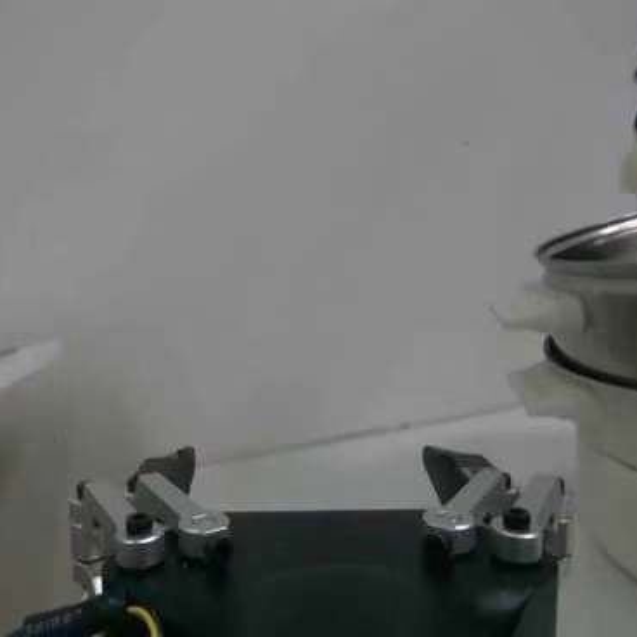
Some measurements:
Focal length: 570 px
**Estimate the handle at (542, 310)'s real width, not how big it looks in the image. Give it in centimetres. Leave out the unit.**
5.8

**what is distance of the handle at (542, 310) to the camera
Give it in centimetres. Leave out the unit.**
35.2

